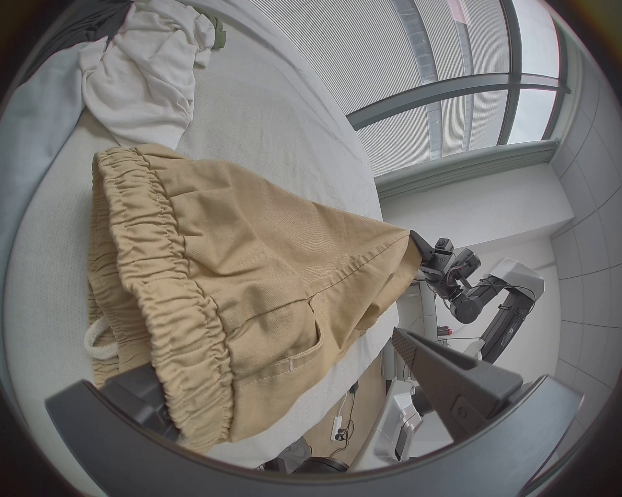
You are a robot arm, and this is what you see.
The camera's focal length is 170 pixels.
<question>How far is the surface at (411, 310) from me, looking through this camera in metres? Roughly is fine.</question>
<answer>2.3</answer>
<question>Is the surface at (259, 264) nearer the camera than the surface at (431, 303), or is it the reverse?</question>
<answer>surface at (259, 264)</answer>
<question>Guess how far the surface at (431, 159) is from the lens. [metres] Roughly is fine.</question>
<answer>1.4</answer>
